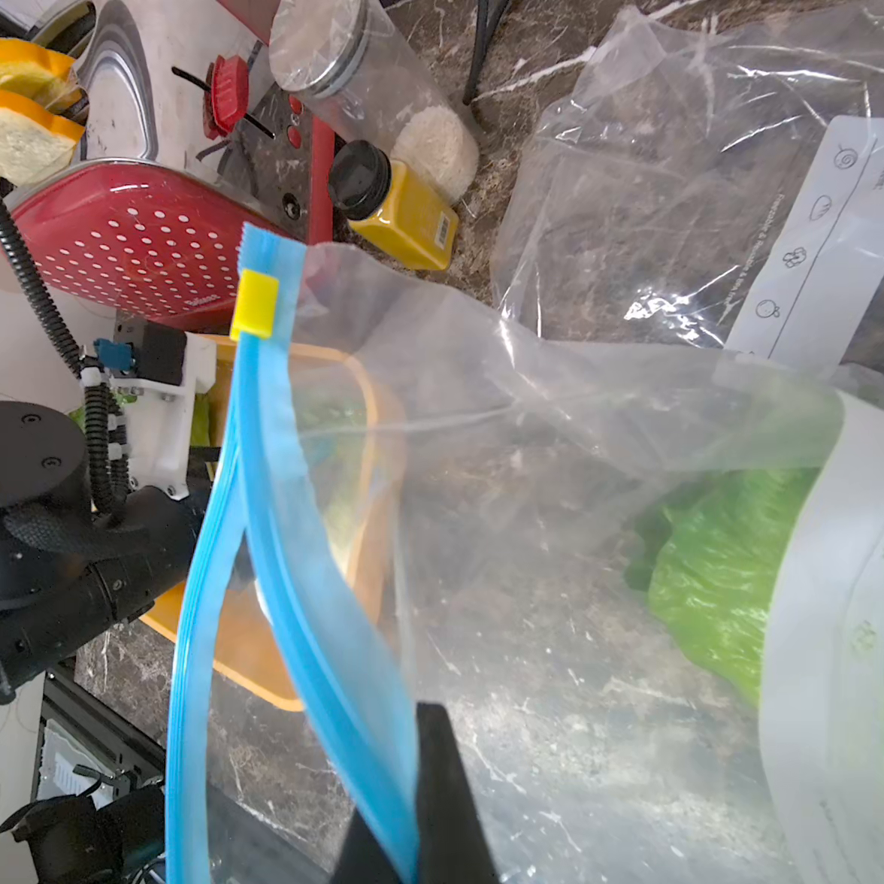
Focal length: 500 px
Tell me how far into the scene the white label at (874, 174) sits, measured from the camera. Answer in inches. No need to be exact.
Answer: About 10 in.
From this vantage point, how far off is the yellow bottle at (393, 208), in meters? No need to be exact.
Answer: About 0.33 m.
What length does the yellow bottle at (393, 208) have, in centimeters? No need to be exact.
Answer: About 10 cm.
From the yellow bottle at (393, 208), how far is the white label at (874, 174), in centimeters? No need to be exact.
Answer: About 26 cm.
